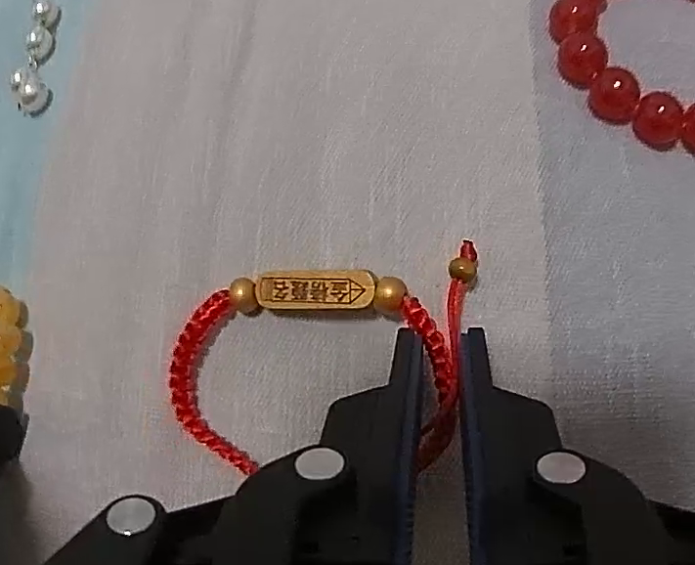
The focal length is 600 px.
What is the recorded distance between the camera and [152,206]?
6.55 inches

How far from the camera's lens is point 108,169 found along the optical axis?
6.85 inches

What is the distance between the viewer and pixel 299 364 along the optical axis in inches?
5.70

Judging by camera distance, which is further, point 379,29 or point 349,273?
point 379,29

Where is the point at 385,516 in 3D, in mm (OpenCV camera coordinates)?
(4, 31, 76)

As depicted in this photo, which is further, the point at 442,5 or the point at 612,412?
the point at 442,5

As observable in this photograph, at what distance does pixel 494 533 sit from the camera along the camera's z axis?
0.238ft

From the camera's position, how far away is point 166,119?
0.174 meters

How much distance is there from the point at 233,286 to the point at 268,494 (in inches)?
3.02

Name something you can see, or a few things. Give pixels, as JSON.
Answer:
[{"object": "red cord bracelet", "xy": [275, 337]}]

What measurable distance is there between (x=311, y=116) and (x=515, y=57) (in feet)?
0.196

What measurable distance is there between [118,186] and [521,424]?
13.5 centimetres

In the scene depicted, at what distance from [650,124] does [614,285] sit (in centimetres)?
4.4

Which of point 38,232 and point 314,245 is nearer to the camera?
point 314,245

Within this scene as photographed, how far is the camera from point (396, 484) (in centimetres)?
8.1

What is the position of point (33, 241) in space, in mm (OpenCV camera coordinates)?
(-101, -10, 174)

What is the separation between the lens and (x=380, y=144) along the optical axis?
15.6cm

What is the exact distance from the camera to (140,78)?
7.13 inches
